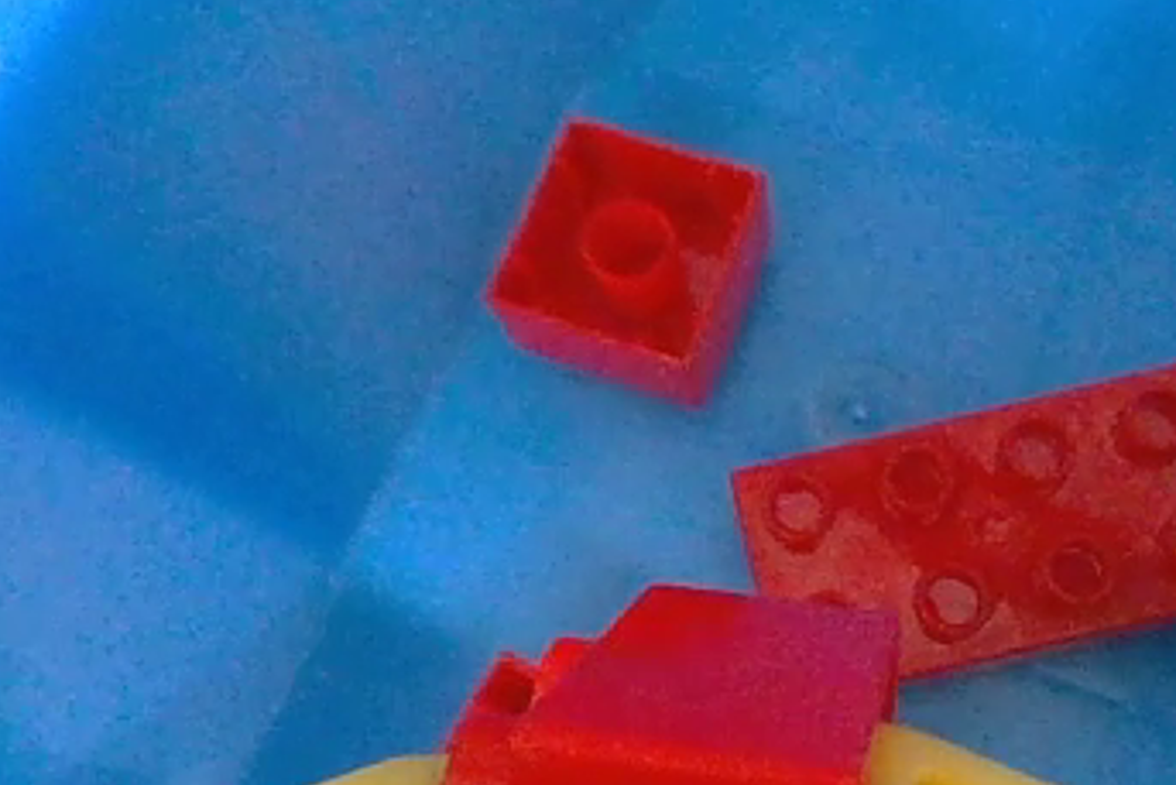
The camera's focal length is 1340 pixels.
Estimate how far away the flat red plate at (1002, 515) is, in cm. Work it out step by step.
Actual size ~ 3.1 cm
Opposite edges: (974, 412), (1032, 652)
Apparent size = sqrt((1032 - 974)**2 + (652 - 412)**2) = 247 px
Distance from the camera = focal length * actual size / apparent size = 1340 * 3.1 / 247 = 16.8 cm
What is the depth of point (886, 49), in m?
0.221
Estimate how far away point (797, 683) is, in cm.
8.3
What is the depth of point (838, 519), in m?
0.176
